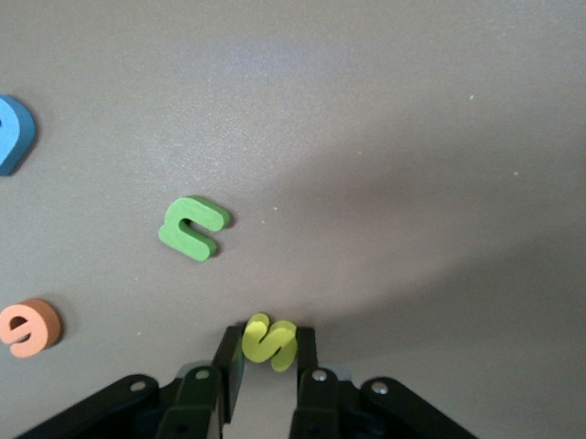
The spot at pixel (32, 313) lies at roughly 16.3 cm from the camera.
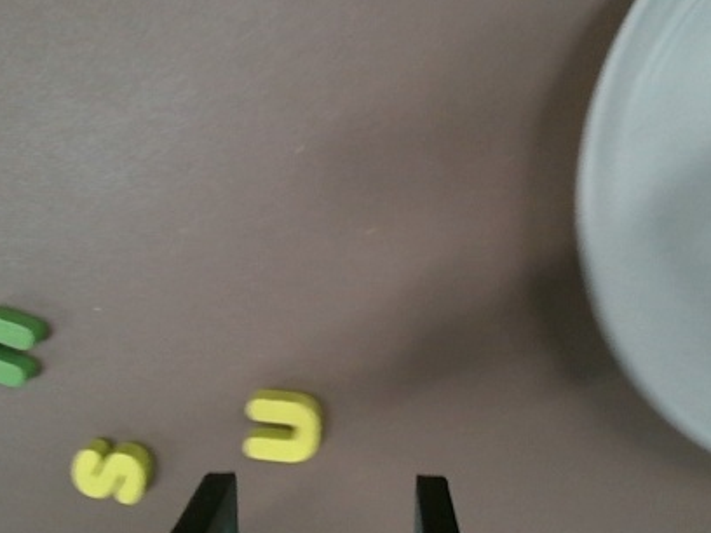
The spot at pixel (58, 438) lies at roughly 24.3 cm from the camera.
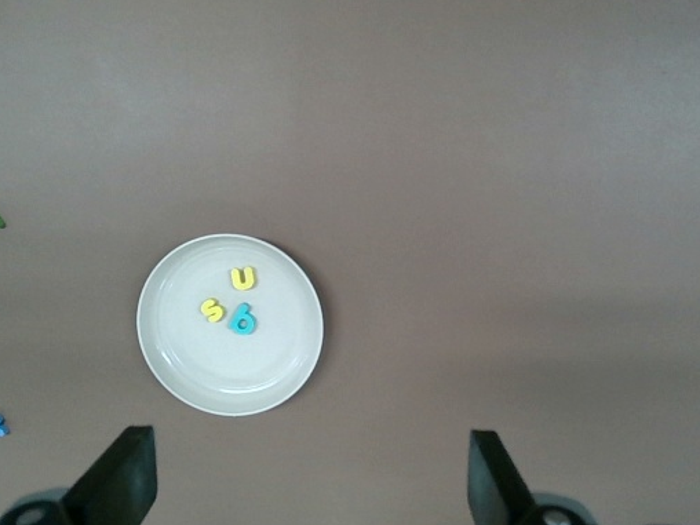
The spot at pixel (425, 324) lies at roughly 58.2 cm from the camera.
